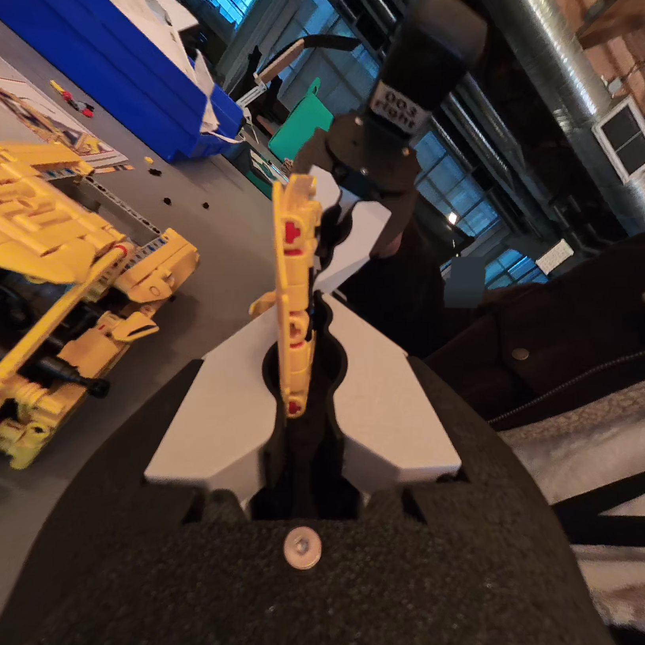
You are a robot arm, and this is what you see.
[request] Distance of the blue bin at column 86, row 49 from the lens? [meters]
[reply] ~0.366 meters
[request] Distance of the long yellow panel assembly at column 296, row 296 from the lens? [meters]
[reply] ~0.076 meters
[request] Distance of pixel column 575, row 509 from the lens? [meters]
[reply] ~0.228 meters
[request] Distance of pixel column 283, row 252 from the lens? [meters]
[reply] ~0.077 meters
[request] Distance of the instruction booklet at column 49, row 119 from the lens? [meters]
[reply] ~0.292 meters
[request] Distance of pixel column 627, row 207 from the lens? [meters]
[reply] ~3.360 meters
